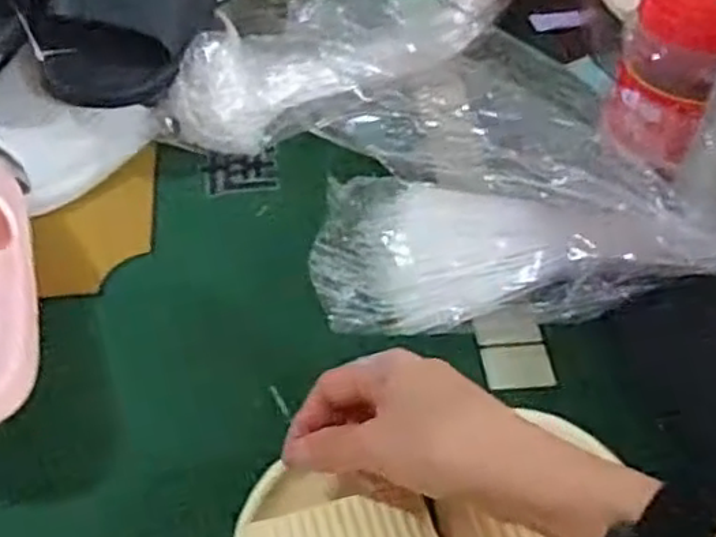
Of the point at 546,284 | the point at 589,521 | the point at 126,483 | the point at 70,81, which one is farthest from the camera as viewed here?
the point at 70,81

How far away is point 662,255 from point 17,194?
40.4cm

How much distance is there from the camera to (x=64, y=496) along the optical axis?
451mm

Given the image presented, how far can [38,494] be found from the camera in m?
0.45

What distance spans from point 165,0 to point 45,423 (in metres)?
0.30

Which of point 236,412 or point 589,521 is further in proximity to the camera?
point 236,412

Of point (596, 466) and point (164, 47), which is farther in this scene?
point (164, 47)

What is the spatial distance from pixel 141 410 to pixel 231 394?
5.3 cm

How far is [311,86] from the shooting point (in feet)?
1.97

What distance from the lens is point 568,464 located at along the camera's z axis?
0.33 m

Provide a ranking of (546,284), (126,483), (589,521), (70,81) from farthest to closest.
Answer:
(70,81)
(546,284)
(126,483)
(589,521)

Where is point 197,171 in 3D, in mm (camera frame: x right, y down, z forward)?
(-120, -73, 618)

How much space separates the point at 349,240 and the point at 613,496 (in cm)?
24.8

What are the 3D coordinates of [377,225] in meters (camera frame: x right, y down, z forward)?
(0.011, -0.027, 0.528)

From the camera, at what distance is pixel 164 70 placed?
59.1 centimetres

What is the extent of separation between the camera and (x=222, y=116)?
58.4cm

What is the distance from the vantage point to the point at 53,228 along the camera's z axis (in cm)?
57.6

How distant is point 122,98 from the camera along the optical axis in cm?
59.5

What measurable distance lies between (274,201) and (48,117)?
17.3 cm

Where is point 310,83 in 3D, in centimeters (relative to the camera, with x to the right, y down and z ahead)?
(-3.4, -13.2, 59.8)

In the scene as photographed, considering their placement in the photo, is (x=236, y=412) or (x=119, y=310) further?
(x=119, y=310)

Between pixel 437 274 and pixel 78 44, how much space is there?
0.984ft

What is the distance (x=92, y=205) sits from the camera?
595mm
